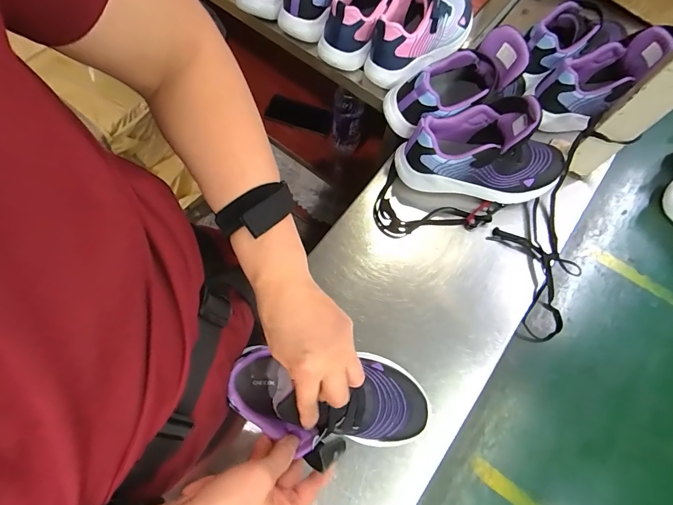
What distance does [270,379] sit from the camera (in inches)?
16.10

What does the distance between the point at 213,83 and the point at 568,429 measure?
553mm

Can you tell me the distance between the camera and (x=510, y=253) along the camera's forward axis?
19.99 inches

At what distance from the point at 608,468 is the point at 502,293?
0.248m

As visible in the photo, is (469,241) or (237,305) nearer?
(237,305)

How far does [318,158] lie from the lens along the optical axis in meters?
0.892

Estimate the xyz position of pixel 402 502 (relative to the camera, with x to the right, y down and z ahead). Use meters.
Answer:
(0.072, 0.275, 0.409)

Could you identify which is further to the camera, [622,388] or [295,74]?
[295,74]

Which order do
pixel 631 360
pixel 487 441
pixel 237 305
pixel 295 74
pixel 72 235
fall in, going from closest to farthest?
1. pixel 72 235
2. pixel 237 305
3. pixel 487 441
4. pixel 631 360
5. pixel 295 74

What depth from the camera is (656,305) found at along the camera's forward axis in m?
0.517

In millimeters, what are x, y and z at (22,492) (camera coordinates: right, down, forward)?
(-167, 127, 196)

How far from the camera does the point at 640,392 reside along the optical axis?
19.43 inches

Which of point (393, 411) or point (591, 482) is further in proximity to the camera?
point (591, 482)

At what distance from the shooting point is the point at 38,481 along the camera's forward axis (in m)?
0.199

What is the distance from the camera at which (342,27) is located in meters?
0.504

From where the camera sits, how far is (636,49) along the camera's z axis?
0.509m

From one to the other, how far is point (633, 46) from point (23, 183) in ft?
2.267

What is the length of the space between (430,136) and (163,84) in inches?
12.10

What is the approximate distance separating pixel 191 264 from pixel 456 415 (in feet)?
1.124

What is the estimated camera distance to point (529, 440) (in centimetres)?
45.6

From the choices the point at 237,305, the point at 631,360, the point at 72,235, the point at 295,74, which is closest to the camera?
the point at 72,235

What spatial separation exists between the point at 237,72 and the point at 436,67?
0.961 ft

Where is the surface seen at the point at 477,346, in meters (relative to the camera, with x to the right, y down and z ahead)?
(0.174, 0.116, 0.459)
